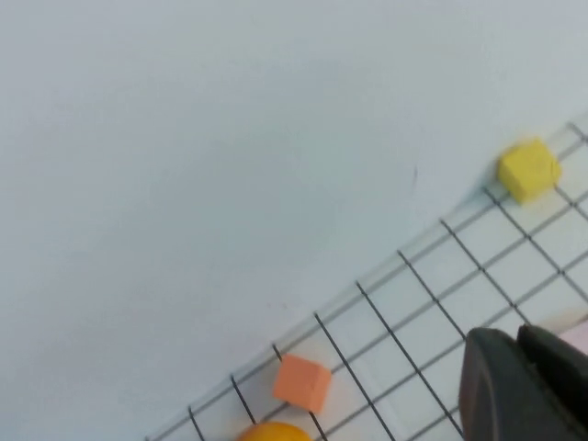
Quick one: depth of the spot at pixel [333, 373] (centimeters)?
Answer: 51.5cm.
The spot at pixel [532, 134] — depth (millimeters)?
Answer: 517mm.
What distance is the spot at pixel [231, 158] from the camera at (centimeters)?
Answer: 32.7cm.
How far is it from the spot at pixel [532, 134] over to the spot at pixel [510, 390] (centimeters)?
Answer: 48.5cm.
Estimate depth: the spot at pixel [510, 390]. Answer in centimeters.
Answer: 8.3cm.
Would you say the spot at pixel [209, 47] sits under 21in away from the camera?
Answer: Yes.
